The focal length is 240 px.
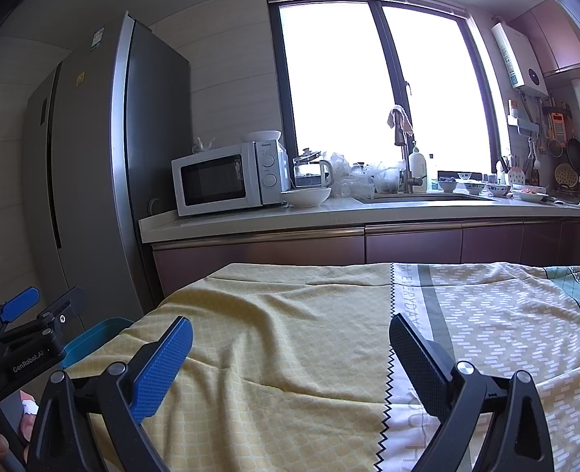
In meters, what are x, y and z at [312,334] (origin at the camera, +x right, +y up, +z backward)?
(0.028, -0.120, -0.280)

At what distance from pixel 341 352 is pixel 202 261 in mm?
632

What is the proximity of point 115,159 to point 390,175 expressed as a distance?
1180 mm

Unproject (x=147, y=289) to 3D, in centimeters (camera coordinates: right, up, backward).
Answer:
(-53.8, -19.5, -78.8)

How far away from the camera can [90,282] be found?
0.747 m

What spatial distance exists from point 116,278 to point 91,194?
327 millimetres

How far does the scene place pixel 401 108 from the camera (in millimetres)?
901

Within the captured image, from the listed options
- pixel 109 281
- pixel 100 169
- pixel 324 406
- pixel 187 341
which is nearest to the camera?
pixel 187 341

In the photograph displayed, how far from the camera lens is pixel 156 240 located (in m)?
0.768

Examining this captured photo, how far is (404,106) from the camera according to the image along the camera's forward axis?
46.63 inches

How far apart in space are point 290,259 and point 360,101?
1.063 meters

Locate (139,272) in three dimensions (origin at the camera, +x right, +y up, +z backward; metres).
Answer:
(-0.546, -0.126, -0.754)

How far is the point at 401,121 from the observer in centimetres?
88.6

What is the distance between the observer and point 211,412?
16.6cm

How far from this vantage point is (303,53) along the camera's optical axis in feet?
3.867

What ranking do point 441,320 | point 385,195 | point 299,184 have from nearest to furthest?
point 441,320 < point 385,195 < point 299,184

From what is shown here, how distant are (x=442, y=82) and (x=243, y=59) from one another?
124.2cm

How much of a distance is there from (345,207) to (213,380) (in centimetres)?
63.5

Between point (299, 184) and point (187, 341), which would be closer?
point (187, 341)

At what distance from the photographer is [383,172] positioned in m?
1.117

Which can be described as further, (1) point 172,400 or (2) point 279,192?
(2) point 279,192

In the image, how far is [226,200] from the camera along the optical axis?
90.9 centimetres

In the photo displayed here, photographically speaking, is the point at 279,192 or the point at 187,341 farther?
the point at 279,192
